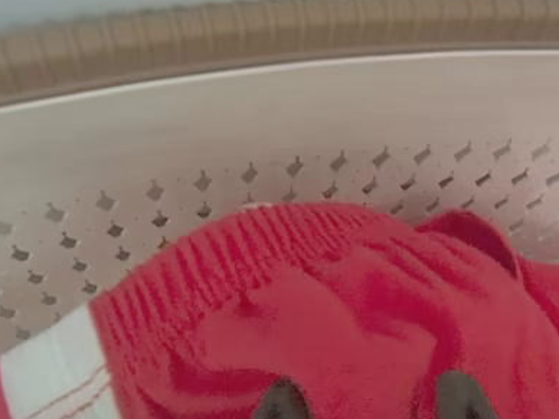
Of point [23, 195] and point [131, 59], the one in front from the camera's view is point [131, 59].
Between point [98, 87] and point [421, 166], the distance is 7.8 cm.
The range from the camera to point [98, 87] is 13.5 cm.
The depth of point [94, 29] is 12.5 cm.
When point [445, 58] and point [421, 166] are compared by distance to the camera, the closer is point [445, 58].
